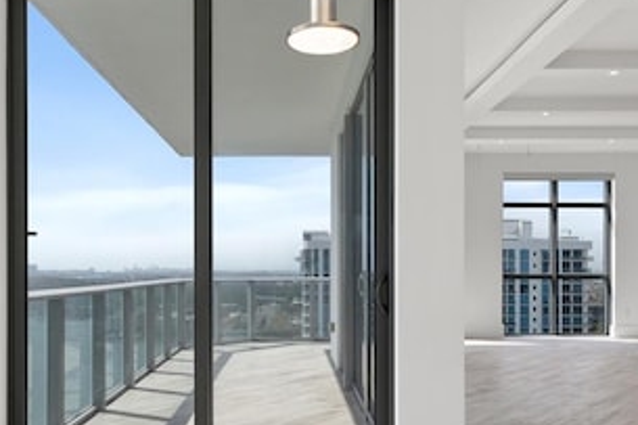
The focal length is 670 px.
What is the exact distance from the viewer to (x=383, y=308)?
3.07 m

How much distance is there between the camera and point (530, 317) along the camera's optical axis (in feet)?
36.4

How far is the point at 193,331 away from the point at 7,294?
0.85 meters

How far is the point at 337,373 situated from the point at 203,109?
1446 millimetres

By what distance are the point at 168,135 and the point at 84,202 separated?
1.64ft

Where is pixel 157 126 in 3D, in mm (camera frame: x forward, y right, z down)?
(3133, -748, -386)

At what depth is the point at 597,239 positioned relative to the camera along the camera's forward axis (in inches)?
444

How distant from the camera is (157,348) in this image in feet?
10.5

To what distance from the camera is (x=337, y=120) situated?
3.35m

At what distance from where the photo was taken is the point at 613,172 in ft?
35.8

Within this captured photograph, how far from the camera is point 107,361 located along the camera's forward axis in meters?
3.29

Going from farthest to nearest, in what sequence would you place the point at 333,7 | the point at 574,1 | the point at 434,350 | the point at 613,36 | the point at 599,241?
1. the point at 599,241
2. the point at 613,36
3. the point at 574,1
4. the point at 434,350
5. the point at 333,7

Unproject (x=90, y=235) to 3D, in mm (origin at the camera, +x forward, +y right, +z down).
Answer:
(3105, -1069, 114)

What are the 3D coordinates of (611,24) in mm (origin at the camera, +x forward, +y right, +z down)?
(5401, 2223, -1410)

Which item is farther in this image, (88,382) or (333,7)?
(88,382)

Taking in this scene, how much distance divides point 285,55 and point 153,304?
1.33 m

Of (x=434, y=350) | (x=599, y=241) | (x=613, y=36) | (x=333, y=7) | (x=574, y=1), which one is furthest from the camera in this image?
(x=599, y=241)

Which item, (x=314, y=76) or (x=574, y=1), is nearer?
(x=314, y=76)

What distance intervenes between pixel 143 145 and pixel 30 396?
130cm

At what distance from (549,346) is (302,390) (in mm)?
6989

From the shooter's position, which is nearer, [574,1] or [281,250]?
[281,250]

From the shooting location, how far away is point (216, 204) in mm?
3122

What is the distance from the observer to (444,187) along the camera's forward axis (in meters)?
2.95
